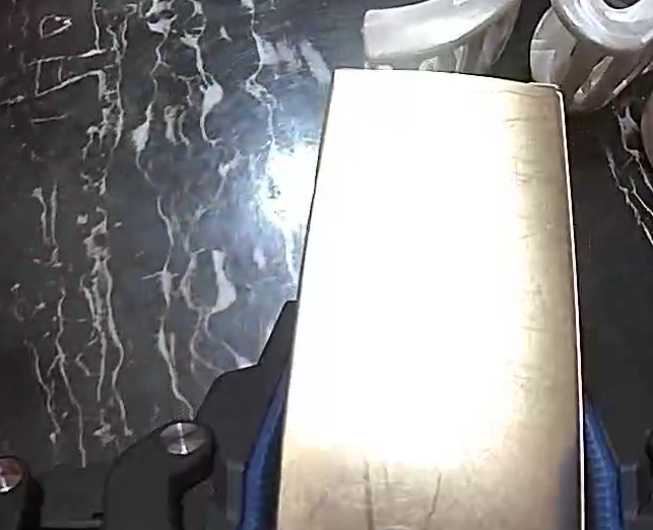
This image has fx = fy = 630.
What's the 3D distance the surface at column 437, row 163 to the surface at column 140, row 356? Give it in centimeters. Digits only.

7.6

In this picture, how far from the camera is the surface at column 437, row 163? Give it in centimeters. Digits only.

10.2

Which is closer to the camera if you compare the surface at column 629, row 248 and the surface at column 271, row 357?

surface at column 271, row 357

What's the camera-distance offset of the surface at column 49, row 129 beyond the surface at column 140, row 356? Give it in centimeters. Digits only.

2.4

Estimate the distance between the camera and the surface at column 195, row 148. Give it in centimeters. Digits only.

15.4

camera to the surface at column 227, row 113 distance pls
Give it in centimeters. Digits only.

15.8

